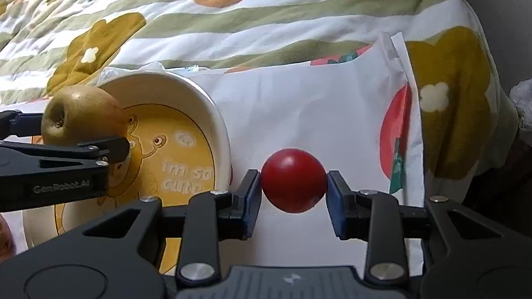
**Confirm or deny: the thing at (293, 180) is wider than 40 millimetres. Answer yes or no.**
no

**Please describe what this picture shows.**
A black gripper is positioned around a round, shiny red object above a white sheet, while another black gripper holds a yellowish apple-like object over a round dish with a yellow interior, all on a patterned fabric.

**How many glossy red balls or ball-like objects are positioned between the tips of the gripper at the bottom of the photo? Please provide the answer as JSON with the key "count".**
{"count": 1}

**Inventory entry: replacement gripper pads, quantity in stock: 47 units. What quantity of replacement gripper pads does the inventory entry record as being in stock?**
The inventory entry records 47 units in stock.

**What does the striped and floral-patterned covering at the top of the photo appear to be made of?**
It appears to be made of woven fabric.

